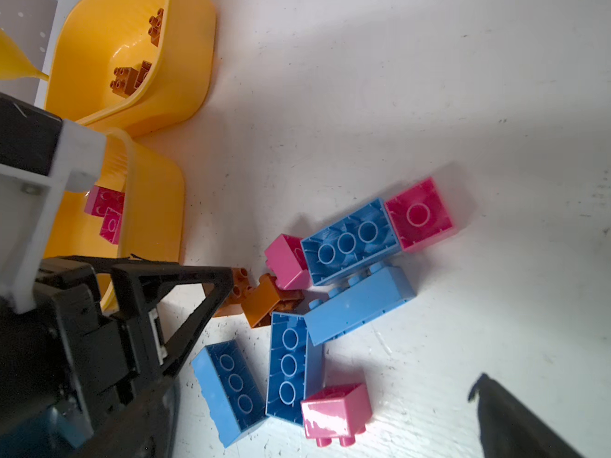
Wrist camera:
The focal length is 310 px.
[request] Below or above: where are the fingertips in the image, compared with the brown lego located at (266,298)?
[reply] below
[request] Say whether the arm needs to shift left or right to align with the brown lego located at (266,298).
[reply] left
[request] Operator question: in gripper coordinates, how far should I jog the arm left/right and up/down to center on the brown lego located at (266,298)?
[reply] 1.6 inches left; 2.1 inches down
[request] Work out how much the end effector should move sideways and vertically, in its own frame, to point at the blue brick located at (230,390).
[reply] 2.8 inches left; 4.7 inches down
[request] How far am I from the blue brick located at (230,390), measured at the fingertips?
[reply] roughly 6.5 inches
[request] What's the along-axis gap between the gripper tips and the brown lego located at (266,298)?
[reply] roughly 4.2 inches
